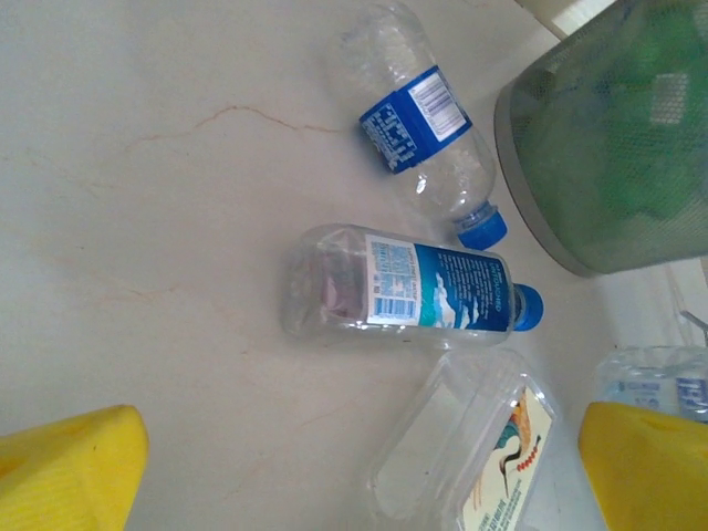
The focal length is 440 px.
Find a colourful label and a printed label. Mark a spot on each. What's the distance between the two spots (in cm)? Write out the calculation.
Colourful label: pixel (422, 284), depth ≈ 20.3 cm
Printed label: pixel (418, 118), depth ≈ 24.2 cm
Offset in the image plane ≈ 9.1 cm
Depth offset = 24.2 − 20.3 = 3.9 cm
Total distance = √(offset in the image plane² + depth offset²) = √(9.1² + 3.9²) = 9.9 cm
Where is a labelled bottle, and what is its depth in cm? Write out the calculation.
Pixel: (389, 82)
Opposite edges: (380, 152), (461, 108)
Apparent span = √((461 − 380)² + (152 − 108)²) = 92 px
Physical span ≈ 5.3 cm
Distance = focal length × physical span ÷ apparent span = 440 × 5.3 ÷ 92 = 25.3 cm
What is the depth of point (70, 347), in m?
0.160
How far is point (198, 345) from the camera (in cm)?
18.7
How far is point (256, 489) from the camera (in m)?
0.185
